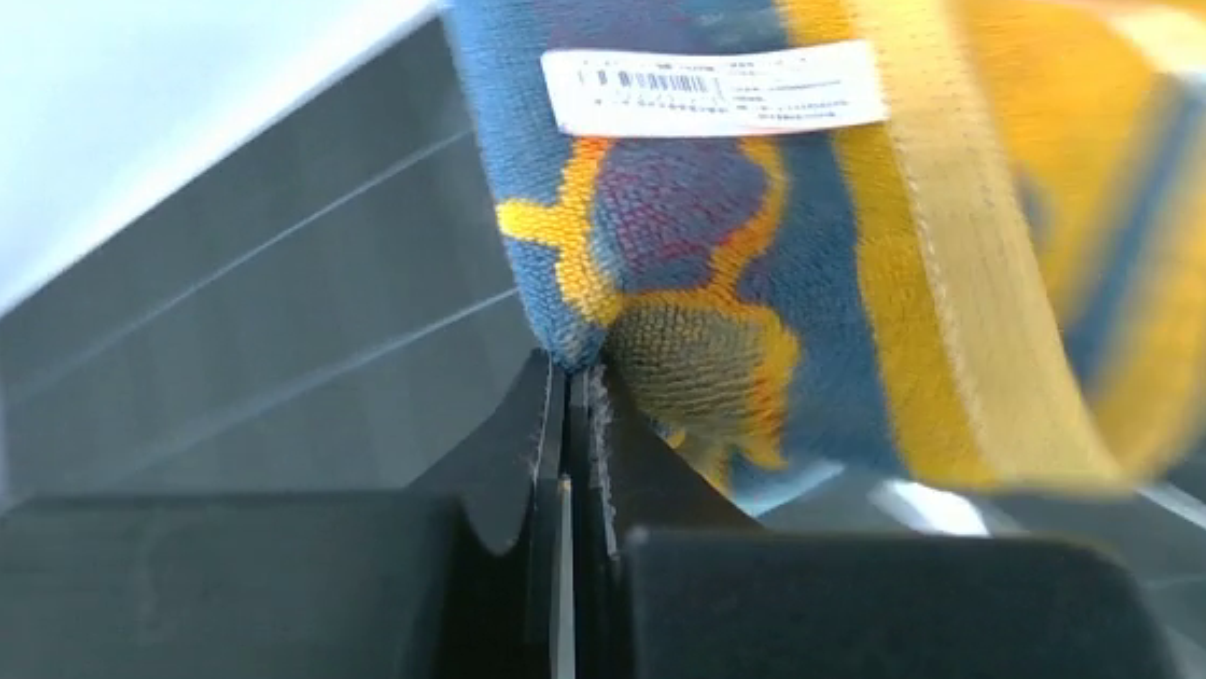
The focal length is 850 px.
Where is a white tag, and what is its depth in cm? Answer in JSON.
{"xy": [804, 89], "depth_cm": 13.8}
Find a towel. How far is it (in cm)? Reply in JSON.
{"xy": [761, 279], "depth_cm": 13.2}
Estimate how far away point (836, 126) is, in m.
0.14
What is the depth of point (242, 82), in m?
0.59
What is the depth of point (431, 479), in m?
0.09
